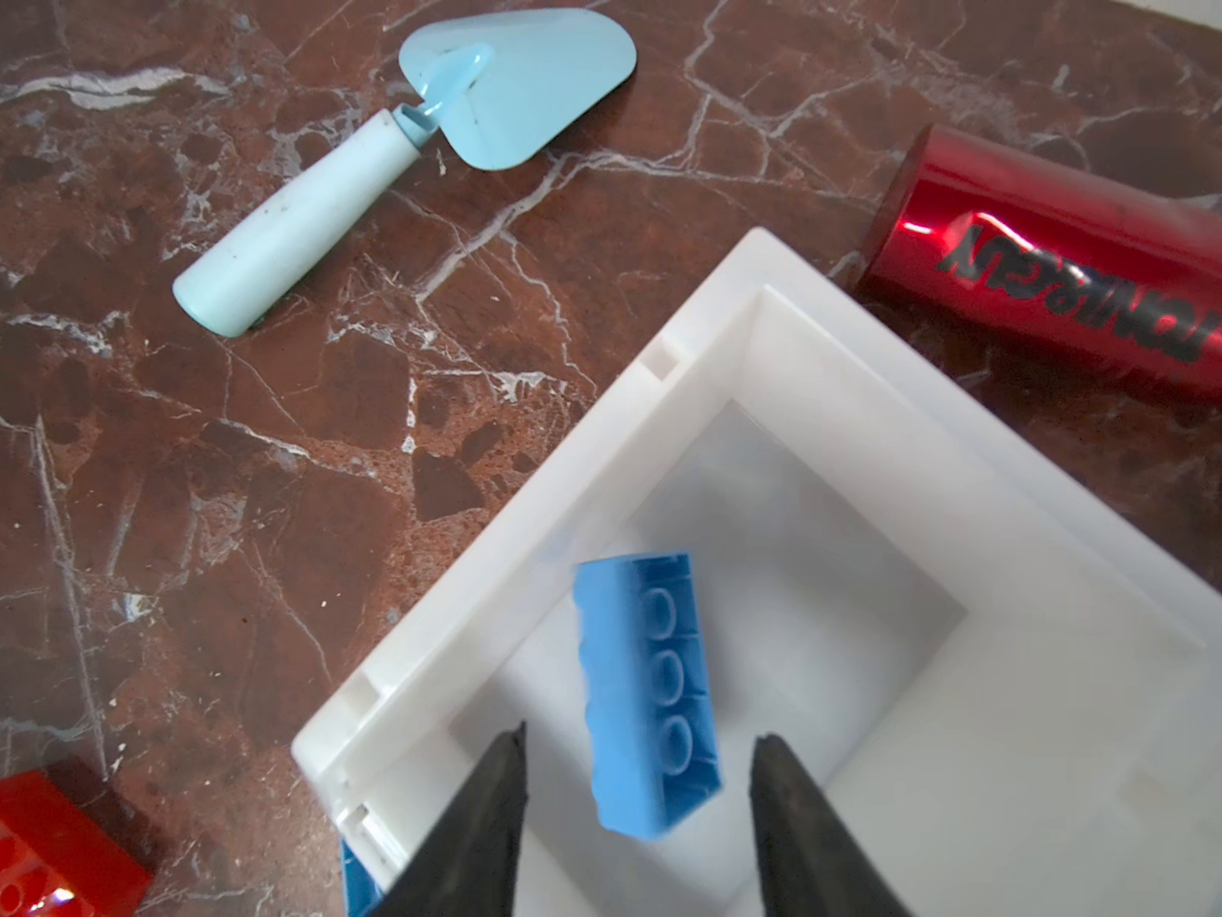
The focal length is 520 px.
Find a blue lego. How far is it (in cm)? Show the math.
Location: (648, 690)
Endpoints: (586, 704), (709, 691)
Span in the image = √((709 − 586)² + (704 − 691)²) = 124 px
True span ≈ 3.2 cm
Depth = focal length × true span / span in the image = 520 × 3.2 / 124 = 13.4 cm
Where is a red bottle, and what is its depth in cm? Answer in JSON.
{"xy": [1107, 293], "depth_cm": 13.5}
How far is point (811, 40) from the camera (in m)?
0.206
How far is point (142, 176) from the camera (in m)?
0.231
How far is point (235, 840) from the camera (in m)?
0.179
